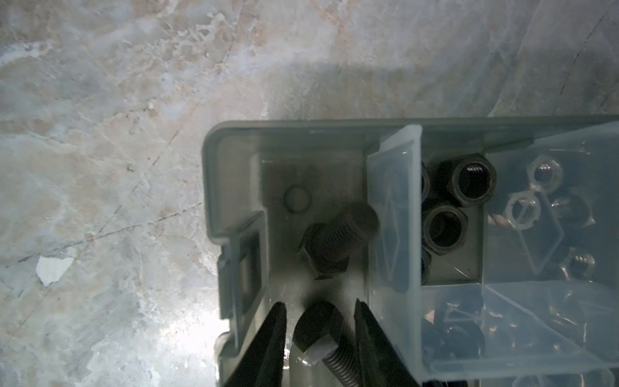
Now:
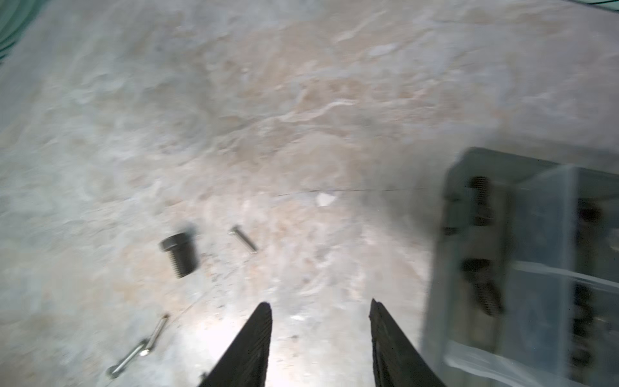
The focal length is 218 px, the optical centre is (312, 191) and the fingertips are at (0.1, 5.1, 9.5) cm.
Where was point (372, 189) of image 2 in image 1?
[135, 225]
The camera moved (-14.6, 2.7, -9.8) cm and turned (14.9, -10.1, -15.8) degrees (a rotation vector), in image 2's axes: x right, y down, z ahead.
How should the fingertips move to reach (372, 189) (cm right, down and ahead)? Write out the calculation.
Match in image 1: (135, 225)
Lens distortion: small
Corrected for the turn = (135, 225) rotated by (-14.9, 10.1, 15.8) degrees = (175, 236)
Disparity in x = 175 - 372 = -197 px
Pixels from centre = 175 - 312 = -137 px
Depth = (focal length * move right - pixels from centre * move ahead) / disparity = (218 * (-14.6) - (-137) * (-9.8)) / (-197) = (-3182.8 - 1342.6) / (-197) = -4525.4 / (-197) = 23.0 cm
Right of the camera = (x - centre x) * depth / focal length = (372 - 312) * 23.0 / 218 = 6.3 cm
Down from the camera = (y - centre y) * depth / focal length = (189 - 191) * 23.0 / 218 = -0.2 cm
From the fingertips = (right, down, depth) - fingertips = (6.3, -0.2, 23.0) - (0.1, 5.1, 9.5) = (6.2, -5.3, 13.5) cm
If I closed now, would that point be between the fingertips? no
